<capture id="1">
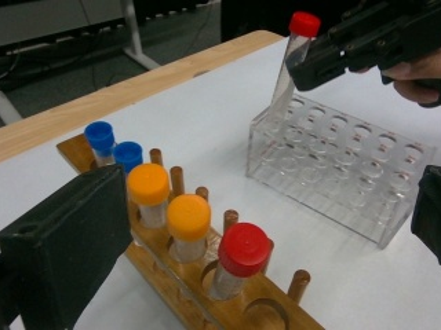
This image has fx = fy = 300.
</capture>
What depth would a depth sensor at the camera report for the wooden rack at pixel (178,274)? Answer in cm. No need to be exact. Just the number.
16
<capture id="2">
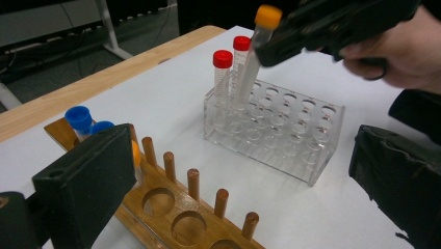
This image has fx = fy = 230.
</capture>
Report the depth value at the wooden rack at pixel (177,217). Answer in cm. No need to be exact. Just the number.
15
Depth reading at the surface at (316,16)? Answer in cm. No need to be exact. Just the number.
22
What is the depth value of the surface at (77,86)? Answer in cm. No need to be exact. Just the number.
43
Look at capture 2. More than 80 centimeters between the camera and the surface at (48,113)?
no
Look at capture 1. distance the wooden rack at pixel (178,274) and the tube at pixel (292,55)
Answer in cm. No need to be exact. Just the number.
18
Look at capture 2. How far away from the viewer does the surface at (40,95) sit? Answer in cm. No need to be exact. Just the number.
135
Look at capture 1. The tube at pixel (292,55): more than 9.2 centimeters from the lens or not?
yes
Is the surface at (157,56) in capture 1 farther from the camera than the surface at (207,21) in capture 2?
yes
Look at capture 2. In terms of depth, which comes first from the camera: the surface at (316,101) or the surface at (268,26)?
surface at (268,26)
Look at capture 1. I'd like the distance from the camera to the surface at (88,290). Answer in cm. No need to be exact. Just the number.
7
